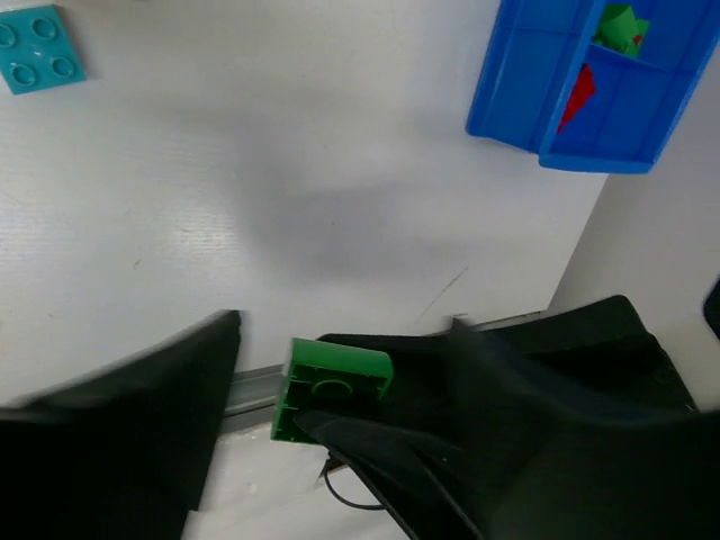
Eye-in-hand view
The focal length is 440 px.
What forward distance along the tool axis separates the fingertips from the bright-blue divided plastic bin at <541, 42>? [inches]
about 9.9 inches
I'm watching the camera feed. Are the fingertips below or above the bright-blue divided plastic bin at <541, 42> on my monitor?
below
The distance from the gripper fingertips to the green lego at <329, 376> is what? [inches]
about 0.7 inches
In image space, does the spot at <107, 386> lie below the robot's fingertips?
yes
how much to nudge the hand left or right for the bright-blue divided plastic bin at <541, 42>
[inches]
right by 5.3 inches
